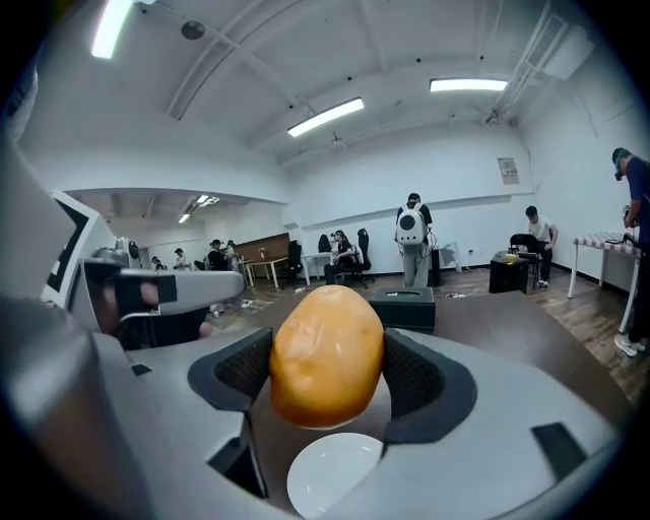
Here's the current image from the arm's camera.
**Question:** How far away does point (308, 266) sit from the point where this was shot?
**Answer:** 4.48 m

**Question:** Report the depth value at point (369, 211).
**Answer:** 3.58 m

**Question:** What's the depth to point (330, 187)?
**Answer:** 3.88 m

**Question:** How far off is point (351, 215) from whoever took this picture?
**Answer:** 3.78 m

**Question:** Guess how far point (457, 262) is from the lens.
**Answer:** 2.24 m

